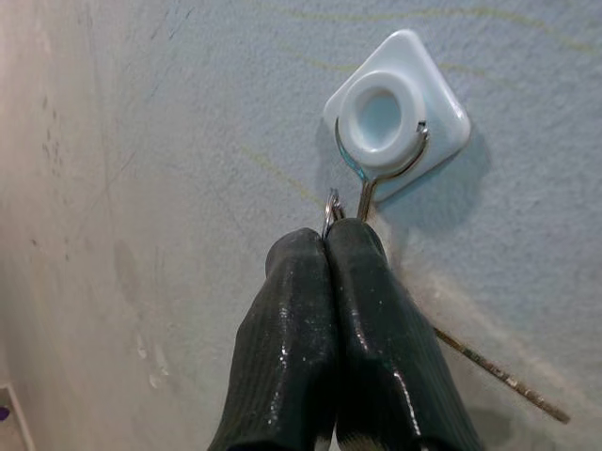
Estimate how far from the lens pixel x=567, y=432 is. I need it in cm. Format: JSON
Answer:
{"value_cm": 9.6}
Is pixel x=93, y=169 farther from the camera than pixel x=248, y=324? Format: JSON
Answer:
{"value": true}
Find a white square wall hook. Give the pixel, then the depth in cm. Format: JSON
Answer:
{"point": [396, 117], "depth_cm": 11.3}
